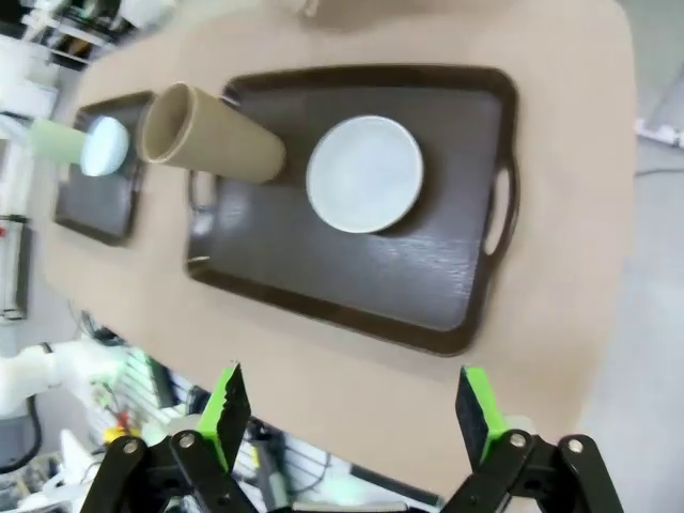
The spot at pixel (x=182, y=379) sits 751 millimetres from the camera.
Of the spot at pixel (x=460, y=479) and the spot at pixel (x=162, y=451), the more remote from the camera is the spot at pixel (x=460, y=479).
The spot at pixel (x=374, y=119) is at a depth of 356 millimetres.
